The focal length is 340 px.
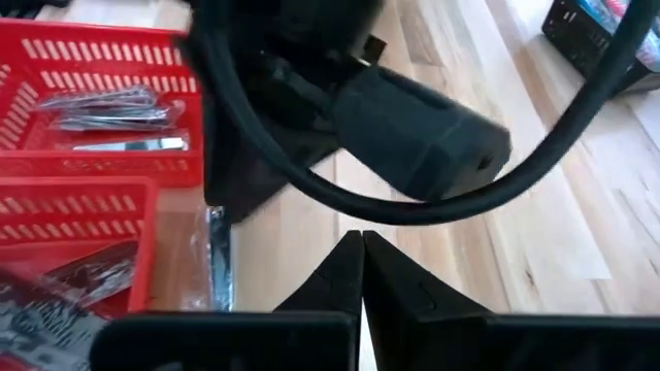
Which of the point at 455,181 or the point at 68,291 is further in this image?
the point at 68,291

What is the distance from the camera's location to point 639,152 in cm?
35.1

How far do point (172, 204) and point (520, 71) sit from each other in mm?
396

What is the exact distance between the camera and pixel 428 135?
8.0 centimetres

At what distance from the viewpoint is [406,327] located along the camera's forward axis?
0.06 metres

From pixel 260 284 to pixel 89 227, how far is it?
0.358 feet

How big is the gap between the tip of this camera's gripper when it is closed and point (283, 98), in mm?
58

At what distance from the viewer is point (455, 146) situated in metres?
0.08

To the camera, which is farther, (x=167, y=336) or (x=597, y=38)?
(x=597, y=38)

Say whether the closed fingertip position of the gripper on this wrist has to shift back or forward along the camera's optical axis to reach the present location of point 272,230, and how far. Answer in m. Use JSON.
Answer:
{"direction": "forward", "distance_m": 0.130}

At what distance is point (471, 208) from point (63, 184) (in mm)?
200

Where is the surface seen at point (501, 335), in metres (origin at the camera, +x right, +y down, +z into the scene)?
(0.018, 0.015, 0.035)

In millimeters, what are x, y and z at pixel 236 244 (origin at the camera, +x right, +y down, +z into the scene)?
(-65, 39, 230)

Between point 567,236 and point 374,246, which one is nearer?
point 374,246

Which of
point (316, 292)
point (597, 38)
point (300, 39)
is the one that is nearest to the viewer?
point (316, 292)

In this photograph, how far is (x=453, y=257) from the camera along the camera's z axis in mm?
252

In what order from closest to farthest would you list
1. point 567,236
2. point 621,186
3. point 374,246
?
1. point 374,246
2. point 567,236
3. point 621,186

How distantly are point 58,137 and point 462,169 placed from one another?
279 mm

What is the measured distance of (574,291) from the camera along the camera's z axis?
254mm

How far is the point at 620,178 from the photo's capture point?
325 mm

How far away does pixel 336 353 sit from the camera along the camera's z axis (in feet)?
0.12

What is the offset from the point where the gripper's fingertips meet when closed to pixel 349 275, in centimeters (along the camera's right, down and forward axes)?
(-0.7, 0.1, -3.7)

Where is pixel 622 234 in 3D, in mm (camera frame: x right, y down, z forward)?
(256, 41, 290)

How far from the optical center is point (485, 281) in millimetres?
246

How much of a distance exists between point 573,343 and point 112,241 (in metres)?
0.24

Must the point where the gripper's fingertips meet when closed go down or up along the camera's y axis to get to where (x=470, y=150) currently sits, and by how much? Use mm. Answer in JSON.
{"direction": "up", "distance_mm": 28}

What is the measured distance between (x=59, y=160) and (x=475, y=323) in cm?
24.9
